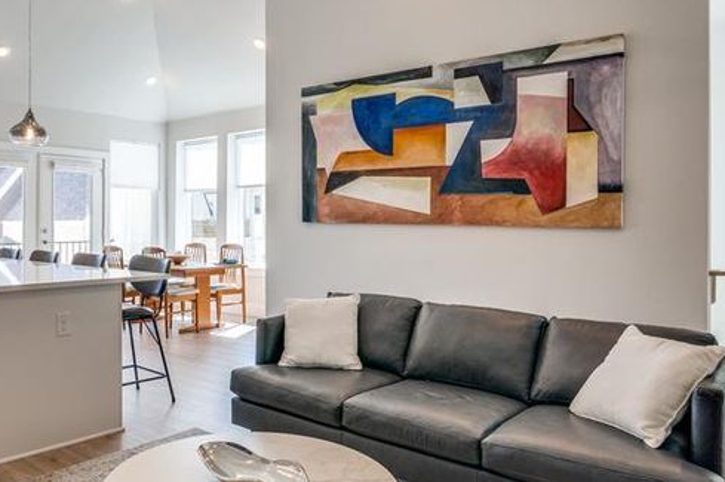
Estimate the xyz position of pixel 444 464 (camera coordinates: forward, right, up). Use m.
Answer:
(2.71, 0.32, -0.96)

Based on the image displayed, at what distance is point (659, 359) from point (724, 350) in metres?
0.25

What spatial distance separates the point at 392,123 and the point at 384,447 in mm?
2280

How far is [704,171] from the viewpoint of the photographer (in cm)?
340

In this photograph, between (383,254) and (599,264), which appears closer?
(599,264)

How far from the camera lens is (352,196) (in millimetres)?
4484

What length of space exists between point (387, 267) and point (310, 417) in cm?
153

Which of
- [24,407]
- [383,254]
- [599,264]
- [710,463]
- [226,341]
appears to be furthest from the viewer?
[226,341]

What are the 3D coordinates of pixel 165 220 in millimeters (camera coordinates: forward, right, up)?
(8936, -3085, 323)

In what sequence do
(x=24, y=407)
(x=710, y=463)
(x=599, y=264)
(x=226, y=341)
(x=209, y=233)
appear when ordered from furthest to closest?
(x=209, y=233), (x=226, y=341), (x=599, y=264), (x=24, y=407), (x=710, y=463)

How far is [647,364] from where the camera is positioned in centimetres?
274

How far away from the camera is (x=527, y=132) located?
3.79m

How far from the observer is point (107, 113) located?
8.04 m

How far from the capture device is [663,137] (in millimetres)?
3483

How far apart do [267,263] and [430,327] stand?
74.4 inches

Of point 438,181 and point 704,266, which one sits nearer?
point 704,266

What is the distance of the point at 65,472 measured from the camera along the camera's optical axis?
2924 millimetres

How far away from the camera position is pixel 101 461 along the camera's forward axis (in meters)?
3.08

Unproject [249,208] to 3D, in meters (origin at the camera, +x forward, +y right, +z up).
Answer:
(8.11, -1.58, 0.45)

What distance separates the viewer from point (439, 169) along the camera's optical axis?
13.5ft

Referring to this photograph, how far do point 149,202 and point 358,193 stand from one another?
5.47m

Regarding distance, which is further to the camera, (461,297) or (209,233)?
(209,233)

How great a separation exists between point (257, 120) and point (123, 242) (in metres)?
2.87
